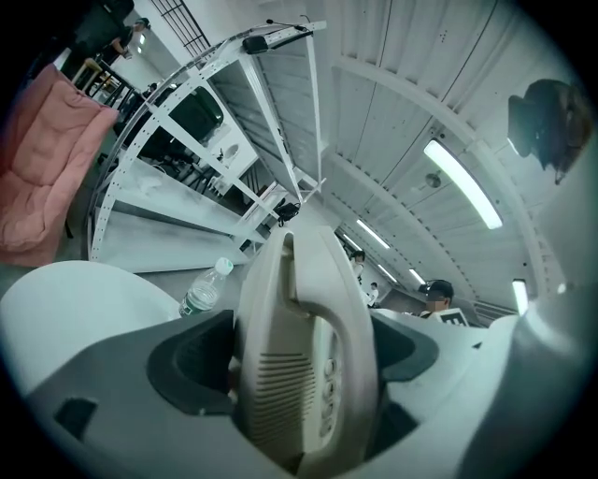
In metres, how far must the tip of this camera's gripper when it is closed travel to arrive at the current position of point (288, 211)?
1.96

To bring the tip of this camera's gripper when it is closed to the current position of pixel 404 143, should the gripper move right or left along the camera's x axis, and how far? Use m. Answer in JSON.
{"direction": "right", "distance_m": 1.412}

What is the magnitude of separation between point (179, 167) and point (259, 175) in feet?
11.09

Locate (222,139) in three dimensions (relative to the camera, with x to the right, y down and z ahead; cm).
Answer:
(-257.5, -335.0, 380.1)

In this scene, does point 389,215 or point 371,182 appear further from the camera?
point 389,215

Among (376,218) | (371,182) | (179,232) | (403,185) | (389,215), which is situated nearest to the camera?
(179,232)

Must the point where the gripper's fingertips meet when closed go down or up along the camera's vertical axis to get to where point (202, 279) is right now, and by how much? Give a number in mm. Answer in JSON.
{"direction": "down", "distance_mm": 29}

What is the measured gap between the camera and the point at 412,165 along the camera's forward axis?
1.60 metres

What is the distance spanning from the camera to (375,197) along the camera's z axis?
2983 mm

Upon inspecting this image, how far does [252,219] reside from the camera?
230.6cm

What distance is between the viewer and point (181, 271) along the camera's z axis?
1.12 metres

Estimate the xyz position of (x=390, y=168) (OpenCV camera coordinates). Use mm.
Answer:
(1540, -1204, 2009)

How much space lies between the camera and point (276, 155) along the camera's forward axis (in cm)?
124.6

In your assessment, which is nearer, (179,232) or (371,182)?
(179,232)

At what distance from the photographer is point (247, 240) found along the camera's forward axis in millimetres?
2631

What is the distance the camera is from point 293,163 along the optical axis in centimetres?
221.7

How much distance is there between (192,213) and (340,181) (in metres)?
3.62

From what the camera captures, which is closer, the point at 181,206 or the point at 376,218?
the point at 181,206

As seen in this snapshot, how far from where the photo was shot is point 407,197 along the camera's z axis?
85.57 inches

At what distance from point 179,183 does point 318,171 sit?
5.323ft

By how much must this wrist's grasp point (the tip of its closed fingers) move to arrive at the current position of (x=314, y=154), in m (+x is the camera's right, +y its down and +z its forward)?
(0.165, -1.046, 1.388)

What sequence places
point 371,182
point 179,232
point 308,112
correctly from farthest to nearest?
point 371,182
point 179,232
point 308,112

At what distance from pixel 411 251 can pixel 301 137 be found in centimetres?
394.8

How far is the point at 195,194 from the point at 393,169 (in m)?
2.81

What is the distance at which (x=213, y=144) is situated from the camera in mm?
3776

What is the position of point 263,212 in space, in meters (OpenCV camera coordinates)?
(-0.611, -0.458, 2.348)

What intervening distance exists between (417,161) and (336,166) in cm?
194.4
